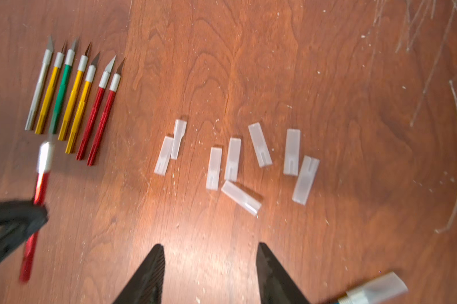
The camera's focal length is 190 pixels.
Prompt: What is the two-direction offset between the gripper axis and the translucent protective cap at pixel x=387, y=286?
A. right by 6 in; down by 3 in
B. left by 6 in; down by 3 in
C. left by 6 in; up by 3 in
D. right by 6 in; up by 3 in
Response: A

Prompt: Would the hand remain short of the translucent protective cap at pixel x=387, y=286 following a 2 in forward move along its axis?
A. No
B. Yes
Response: A

